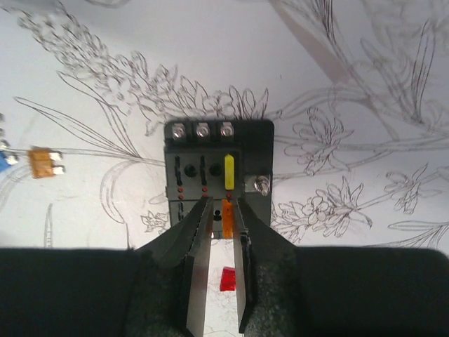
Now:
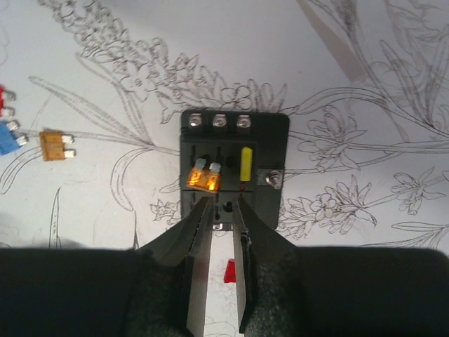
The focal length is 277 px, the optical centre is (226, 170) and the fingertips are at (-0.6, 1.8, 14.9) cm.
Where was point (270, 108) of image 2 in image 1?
[253, 114]
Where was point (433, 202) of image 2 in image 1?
[430, 200]
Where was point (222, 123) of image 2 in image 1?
[205, 132]
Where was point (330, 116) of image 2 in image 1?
[315, 118]
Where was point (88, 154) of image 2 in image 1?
[77, 170]
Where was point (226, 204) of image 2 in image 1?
[214, 213]
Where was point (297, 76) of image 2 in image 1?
[279, 80]
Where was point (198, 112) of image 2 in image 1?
[181, 123]
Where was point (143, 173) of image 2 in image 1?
[131, 185]
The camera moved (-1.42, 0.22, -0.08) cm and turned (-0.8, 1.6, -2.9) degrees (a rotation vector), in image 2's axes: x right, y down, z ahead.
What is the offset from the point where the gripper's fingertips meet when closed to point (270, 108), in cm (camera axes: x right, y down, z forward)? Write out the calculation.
In image 1: (253, 114)
Lens distortion: small
Corrected for the turn = (253, 114) rotated by (0.8, -1.6, 2.9) degrees = (248, 111)
Disparity in x = 248 - 270 = -22 px
Pixels from centre = 248 - 226 = 22 px
Depth = (focal length * move right - pixels from centre * move ahead) / disparity = (277 * (-1.42) - 22 * (-0.08)) / (-22) = (-393.34 - (-1.76)) / (-22) = -391.58 / (-22) = 17.8 cm
Right of the camera = (x - centre x) * depth / focal length = (270 - 226) * 17.8 / 277 = 2.8 cm
Down from the camera = (y - centre y) * depth / focal length = (108 - 170) * 17.8 / 277 = -4.0 cm
Offset = (right, down, depth) - fingertips = (2.8, -4.0, 17.8) - (-0.6, 1.8, 14.9) = (3.4, -5.8, 2.9) cm
Between the fingers? no
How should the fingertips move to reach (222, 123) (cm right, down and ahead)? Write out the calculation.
In image 1: (205, 132)
Lens distortion: small
Corrected for the turn = (205, 132) rotated by (0.8, -1.6, 2.9) degrees = (199, 127)
Disparity in x = 199 - 222 = -23 px
Pixels from centre = 199 - 226 = -27 px
Depth = (focal length * move right - pixels from centre * move ahead) / disparity = (277 * (-1.42) - (-27) * (-0.08)) / (-23) = (-393.34 - 2.16) / (-23) = -395.5 / (-23) = 17.2 cm
Right of the camera = (x - centre x) * depth / focal length = (222 - 226) * 17.2 / 277 = -0.2 cm
Down from the camera = (y - centre y) * depth / focal length = (123 - 170) * 17.2 / 277 = -2.9 cm
Offset = (right, down, depth) - fingertips = (-0.2, -2.9, 17.2) - (-0.6, 1.8, 14.9) = (0.4, -4.7, 2.3) cm
Between the fingers? no
